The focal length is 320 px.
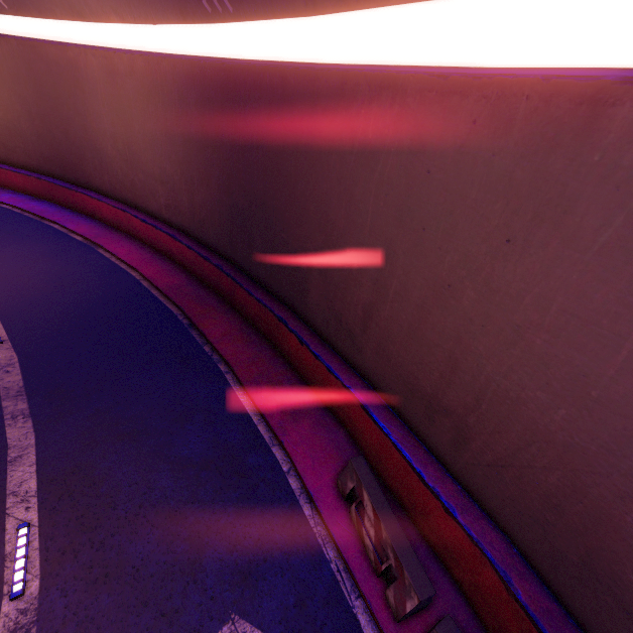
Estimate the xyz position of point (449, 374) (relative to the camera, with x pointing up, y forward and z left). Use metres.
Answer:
(-1.07, 5.93, -2.44)

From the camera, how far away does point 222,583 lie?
18.3ft

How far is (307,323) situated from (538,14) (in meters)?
7.65

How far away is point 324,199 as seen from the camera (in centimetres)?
790

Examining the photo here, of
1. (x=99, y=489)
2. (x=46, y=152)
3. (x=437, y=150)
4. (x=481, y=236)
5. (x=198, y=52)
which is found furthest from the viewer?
(x=46, y=152)

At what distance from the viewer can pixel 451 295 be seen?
5.59m

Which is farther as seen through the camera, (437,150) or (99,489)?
(99,489)

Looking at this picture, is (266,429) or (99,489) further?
(266,429)

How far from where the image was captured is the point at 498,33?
4.52 metres

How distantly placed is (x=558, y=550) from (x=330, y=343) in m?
6.06

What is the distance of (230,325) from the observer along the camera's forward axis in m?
11.5

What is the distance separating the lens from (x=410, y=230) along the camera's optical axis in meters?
6.08

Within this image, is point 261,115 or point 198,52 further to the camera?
point 198,52

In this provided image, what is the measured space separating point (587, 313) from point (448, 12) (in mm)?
4850

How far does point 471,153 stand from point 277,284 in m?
7.01

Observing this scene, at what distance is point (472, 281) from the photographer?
520 centimetres

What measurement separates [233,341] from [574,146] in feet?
31.3

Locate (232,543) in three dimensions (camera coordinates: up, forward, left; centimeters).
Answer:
(-430, 607, 159)

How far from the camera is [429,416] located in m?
6.53

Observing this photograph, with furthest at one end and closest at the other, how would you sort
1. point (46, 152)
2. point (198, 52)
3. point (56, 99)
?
point (46, 152) → point (56, 99) → point (198, 52)

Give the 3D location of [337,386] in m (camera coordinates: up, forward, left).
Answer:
(-1.81, 8.29, -0.53)

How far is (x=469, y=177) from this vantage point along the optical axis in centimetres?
494

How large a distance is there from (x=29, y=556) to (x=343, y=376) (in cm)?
676
